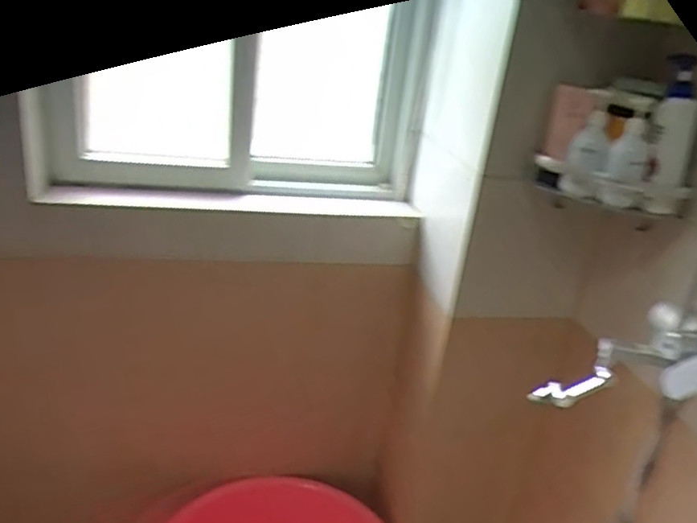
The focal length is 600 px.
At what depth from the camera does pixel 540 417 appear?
138.8 cm

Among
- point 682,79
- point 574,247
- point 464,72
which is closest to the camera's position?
point 682,79

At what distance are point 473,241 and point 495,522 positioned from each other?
800 mm

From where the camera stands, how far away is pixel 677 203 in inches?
39.45

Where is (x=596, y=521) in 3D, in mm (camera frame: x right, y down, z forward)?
(542, 568, 1325)

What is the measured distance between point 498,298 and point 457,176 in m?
0.427

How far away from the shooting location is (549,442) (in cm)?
139.2

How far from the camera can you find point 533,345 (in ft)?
4.493

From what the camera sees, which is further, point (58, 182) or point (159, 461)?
point (159, 461)

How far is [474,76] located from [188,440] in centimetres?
120.6

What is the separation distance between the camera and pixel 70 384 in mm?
1371

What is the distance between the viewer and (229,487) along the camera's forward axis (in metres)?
1.549

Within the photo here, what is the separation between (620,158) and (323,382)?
3.341 ft

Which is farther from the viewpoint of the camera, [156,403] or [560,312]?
[156,403]

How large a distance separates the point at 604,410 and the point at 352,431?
772 mm

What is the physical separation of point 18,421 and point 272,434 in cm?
67.8

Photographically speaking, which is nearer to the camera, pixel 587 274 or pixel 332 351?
pixel 587 274

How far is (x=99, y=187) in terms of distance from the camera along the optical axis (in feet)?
4.461

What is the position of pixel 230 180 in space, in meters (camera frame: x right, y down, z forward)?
(-0.309, -0.211, 1.574)

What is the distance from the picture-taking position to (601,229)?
1.243 m

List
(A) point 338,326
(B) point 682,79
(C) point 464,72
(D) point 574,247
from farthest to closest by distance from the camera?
1. (A) point 338,326
2. (C) point 464,72
3. (D) point 574,247
4. (B) point 682,79

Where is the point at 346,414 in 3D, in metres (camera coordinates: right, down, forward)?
(-0.007, 0.447, 1.762)

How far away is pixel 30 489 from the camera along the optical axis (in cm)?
157.6
